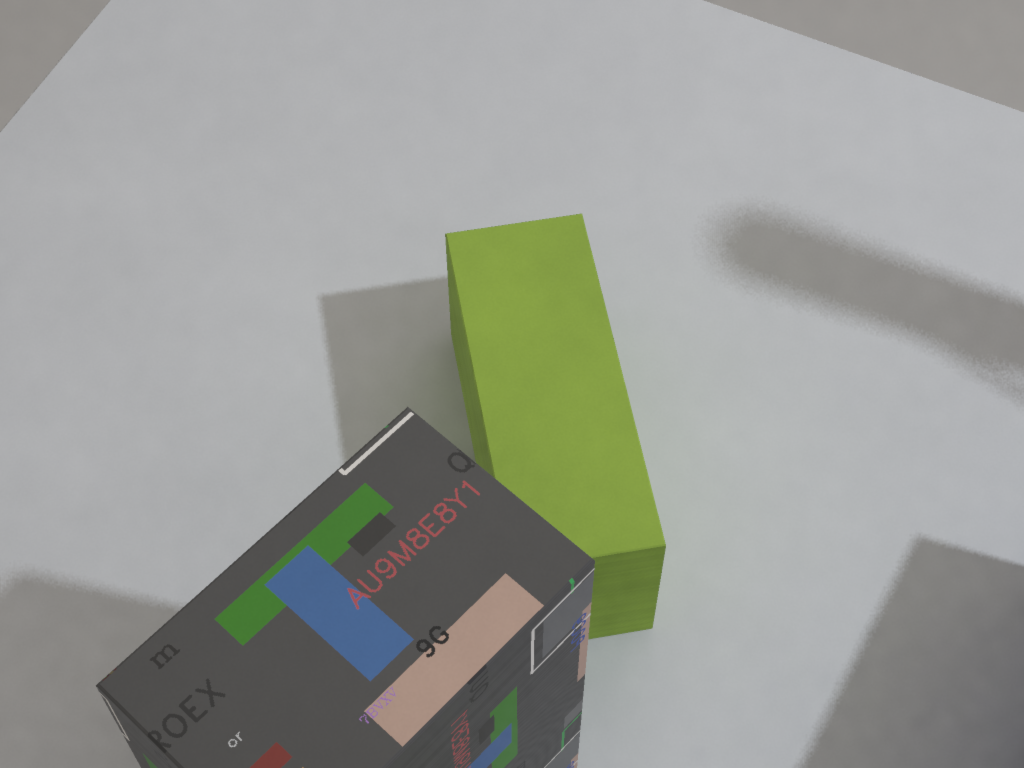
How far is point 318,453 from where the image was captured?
605mm

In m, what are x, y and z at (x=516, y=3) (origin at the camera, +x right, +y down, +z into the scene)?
(0.002, -0.158, 0.717)

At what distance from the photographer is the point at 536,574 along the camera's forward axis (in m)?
0.400

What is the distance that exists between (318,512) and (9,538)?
0.722ft

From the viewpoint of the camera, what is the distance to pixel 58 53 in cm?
169.9

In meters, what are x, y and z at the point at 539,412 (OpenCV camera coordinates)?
(0.009, 0.009, 0.541)

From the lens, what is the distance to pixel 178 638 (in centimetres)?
39.2

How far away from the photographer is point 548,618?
40.2cm

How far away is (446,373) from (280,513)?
0.079 meters

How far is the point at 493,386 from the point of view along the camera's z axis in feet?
1.791

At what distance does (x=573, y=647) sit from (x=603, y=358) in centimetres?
13.9

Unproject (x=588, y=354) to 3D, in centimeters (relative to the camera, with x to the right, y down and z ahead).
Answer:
(2.4, -0.9, 55.2)

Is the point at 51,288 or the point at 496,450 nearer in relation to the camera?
the point at 496,450

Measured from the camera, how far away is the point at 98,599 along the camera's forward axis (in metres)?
0.576

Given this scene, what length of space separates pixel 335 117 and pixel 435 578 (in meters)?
0.327

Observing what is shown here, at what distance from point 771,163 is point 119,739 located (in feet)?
1.066

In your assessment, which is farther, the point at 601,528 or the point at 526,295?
the point at 526,295

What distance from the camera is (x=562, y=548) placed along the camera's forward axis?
1.323 feet

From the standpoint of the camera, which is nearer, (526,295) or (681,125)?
(526,295)

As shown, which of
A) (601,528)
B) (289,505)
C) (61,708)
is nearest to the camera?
(601,528)

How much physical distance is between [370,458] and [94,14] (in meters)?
1.419

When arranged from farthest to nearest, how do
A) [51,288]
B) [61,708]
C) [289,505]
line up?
1. [51,288]
2. [289,505]
3. [61,708]

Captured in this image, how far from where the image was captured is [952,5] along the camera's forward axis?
173.0 centimetres
